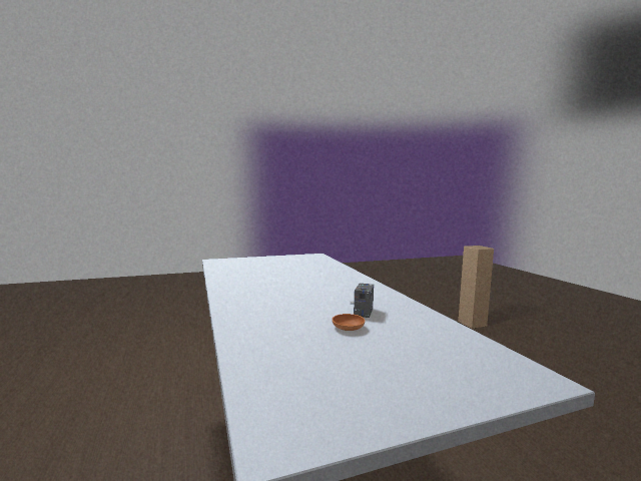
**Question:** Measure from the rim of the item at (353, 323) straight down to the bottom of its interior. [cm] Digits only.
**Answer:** 2.1

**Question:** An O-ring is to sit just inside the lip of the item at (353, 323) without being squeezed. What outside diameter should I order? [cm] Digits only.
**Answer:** 8.1

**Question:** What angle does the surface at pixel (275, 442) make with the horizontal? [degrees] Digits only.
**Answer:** 0

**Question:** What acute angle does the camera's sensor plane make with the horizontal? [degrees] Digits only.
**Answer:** 82

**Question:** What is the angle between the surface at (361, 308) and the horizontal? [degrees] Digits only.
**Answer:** 90

